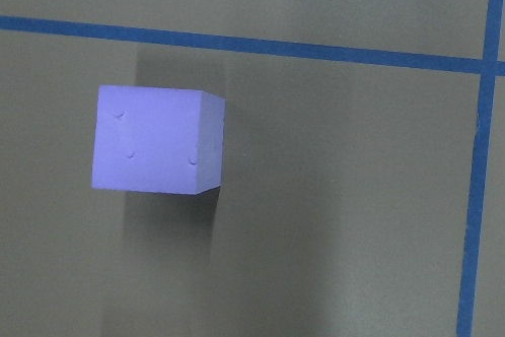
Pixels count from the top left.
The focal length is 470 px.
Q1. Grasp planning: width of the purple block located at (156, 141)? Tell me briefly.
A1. I'd estimate 8.0 cm.

